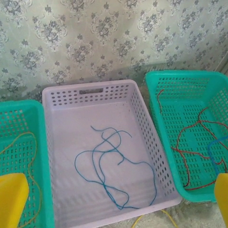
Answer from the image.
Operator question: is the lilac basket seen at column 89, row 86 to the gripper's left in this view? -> Yep
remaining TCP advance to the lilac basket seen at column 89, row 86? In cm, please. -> About 42.1 cm
